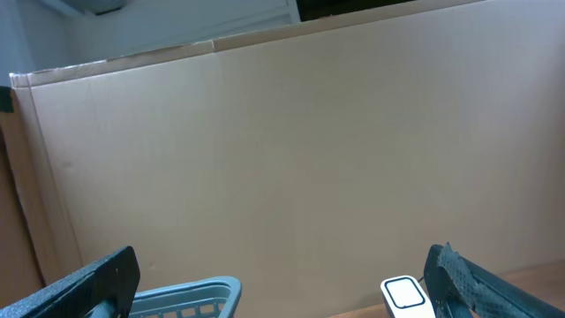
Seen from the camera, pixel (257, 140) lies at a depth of 77 centimetres.
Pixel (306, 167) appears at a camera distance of 77 centimetres.
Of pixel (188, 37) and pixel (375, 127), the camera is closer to pixel (375, 127).
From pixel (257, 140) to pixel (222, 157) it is 10 centimetres.
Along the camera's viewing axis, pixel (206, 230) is 77 centimetres out.
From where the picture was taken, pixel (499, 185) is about 78 centimetres away.
